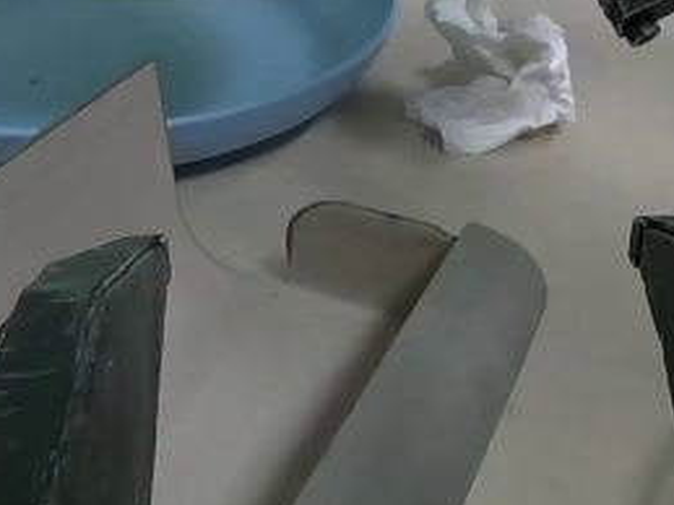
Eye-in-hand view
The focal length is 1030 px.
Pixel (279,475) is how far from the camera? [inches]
About 7.7 inches.
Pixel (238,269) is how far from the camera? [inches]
About 9.7 inches.
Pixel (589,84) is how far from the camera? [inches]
About 13.3 inches.
